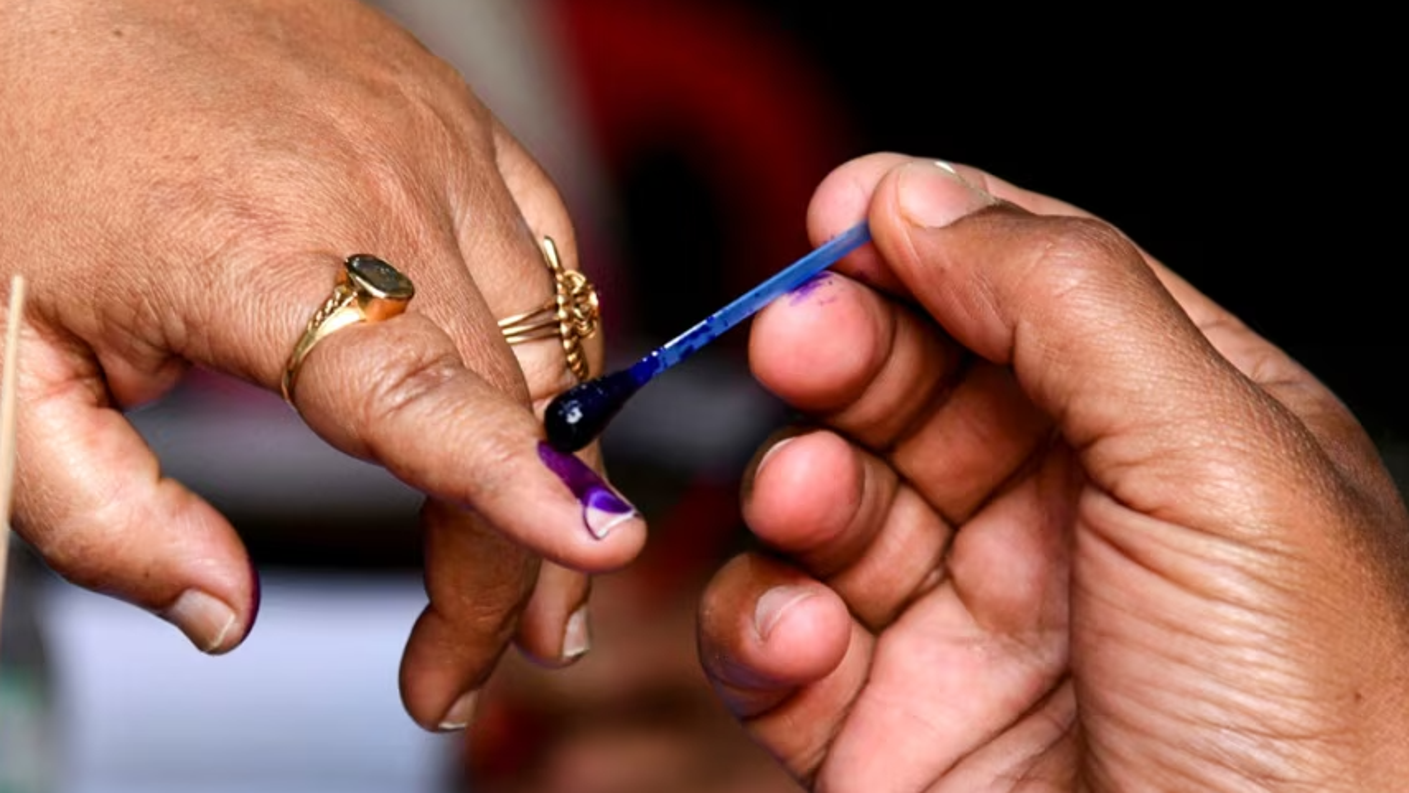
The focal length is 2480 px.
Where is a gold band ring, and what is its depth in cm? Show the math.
Position in the image: (351, 307)
Edges: (280, 384), (394, 267)
Apparent size = √((394 - 280)² + (384 - 267)²) = 163 px
Real size ≈ 1.9 cm
Depth = focal length × real size / apparent size = 2480 × 1.9 / 163 = 28.9 cm
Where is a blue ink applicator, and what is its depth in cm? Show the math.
Position in the image: (623, 383)
Edges: (547, 436), (867, 228)
Apparent size = √((867 - 547)² + (436 - 228)²) = 382 px
Real size ≈ 4.6 cm
Depth = focal length × real size / apparent size = 2480 × 4.6 / 382 = 29.9 cm
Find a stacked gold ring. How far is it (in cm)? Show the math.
Position in the image: (559, 314)
Edges: (551, 238), (579, 380)
Apparent size = √((579 - 551)² + (380 - 238)²) = 145 px
Real size ≈ 2.0 cm
Depth = focal length × real size / apparent size = 2480 × 2.0 / 145 = 34.2 cm
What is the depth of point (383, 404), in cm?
28.2
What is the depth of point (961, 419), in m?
0.358
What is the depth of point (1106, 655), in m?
0.329
